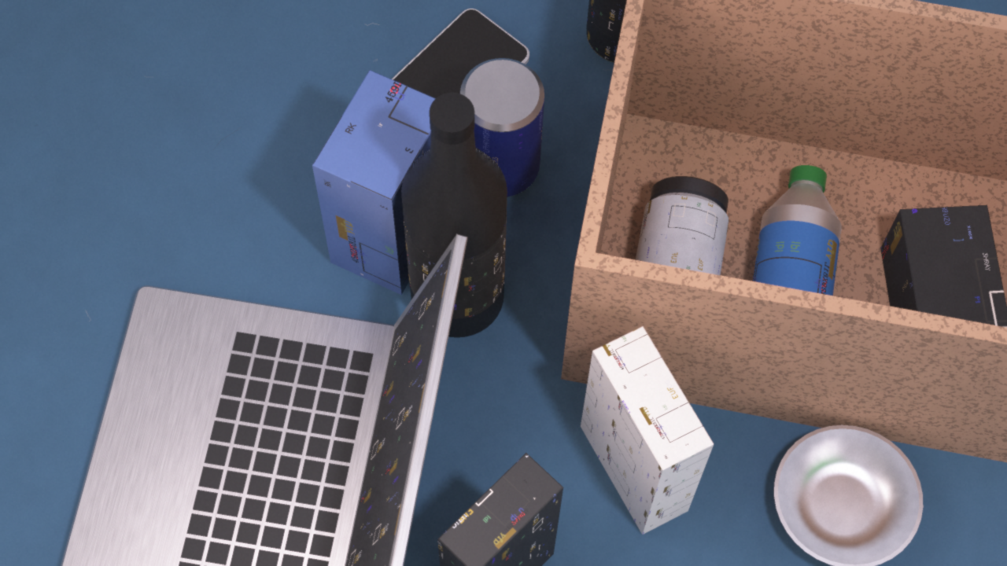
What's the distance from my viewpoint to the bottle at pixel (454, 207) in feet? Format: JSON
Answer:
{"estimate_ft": 4.0}
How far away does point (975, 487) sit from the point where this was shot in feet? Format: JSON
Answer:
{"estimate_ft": 4.5}
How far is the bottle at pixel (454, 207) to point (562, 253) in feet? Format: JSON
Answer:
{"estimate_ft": 0.8}
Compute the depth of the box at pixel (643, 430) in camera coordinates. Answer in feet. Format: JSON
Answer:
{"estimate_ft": 3.9}
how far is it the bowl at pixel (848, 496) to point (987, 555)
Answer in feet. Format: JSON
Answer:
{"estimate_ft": 0.4}
